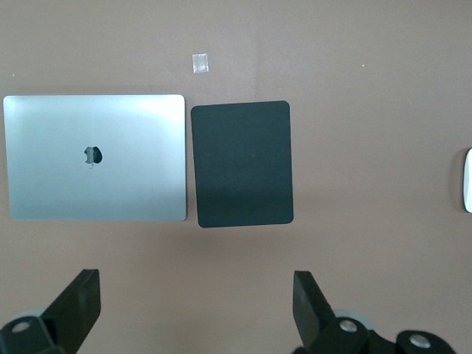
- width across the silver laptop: 210 millimetres
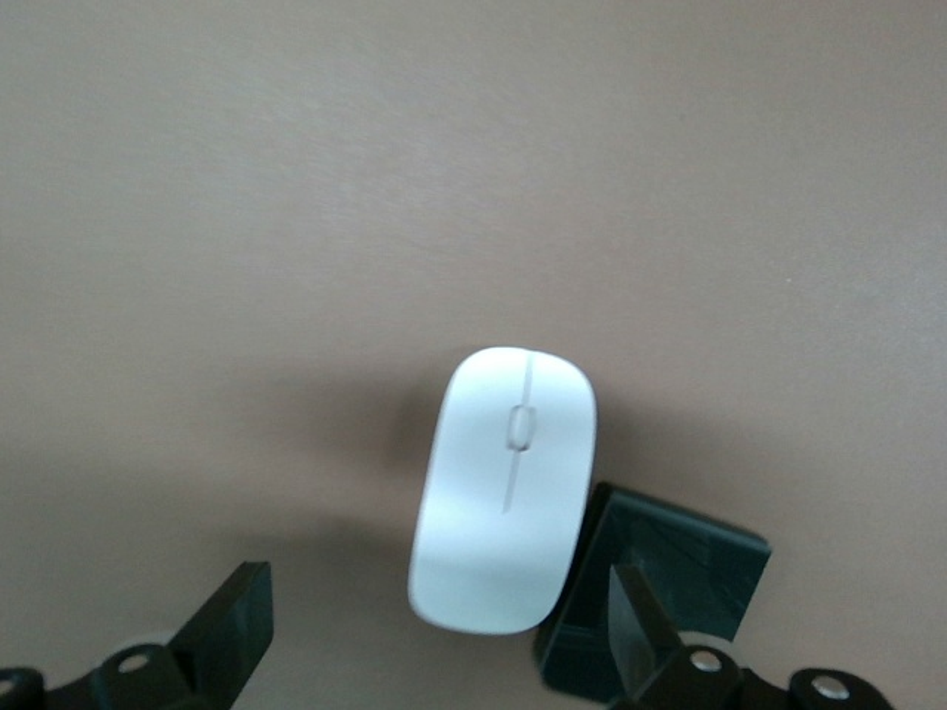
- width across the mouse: 59 millimetres
